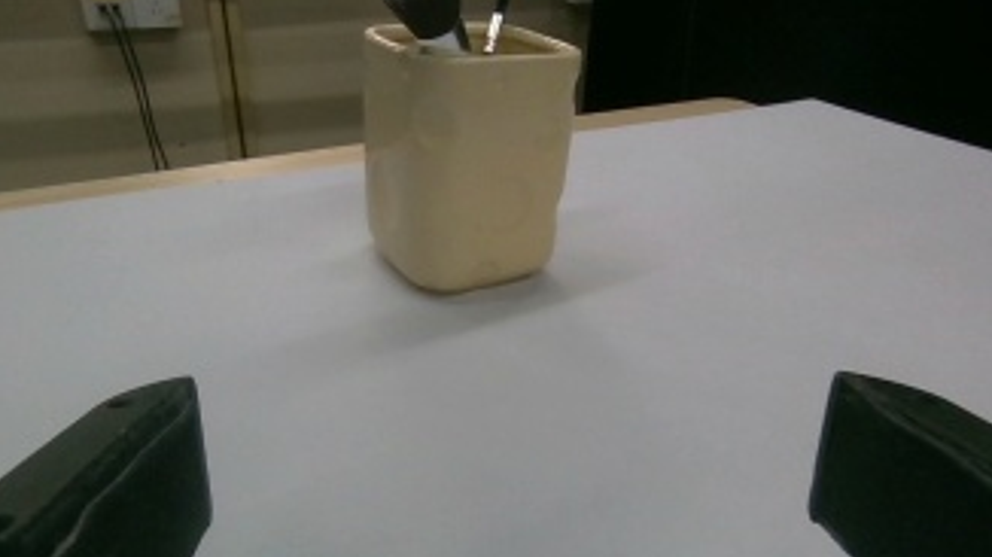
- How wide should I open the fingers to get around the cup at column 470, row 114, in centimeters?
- It's about 9.5 centimeters across.
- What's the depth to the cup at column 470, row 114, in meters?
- I'd estimate 0.268 meters.
